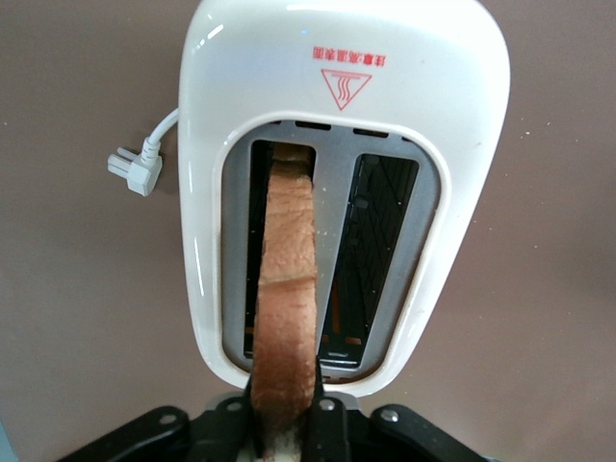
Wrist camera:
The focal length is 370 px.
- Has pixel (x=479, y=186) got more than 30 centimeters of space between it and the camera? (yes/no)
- no
